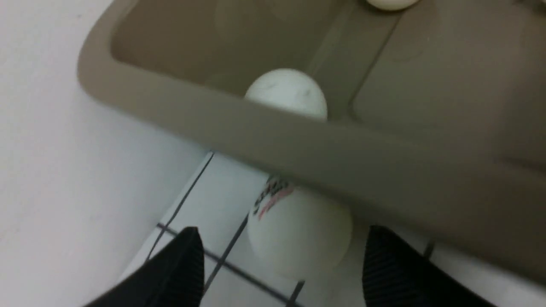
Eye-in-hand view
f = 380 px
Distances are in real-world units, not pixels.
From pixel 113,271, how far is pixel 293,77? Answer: approximately 5.1 inches
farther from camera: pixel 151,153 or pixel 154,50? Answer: pixel 151,153
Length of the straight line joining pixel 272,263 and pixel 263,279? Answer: approximately 0.9 inches
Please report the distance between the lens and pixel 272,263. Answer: approximately 5.9 inches
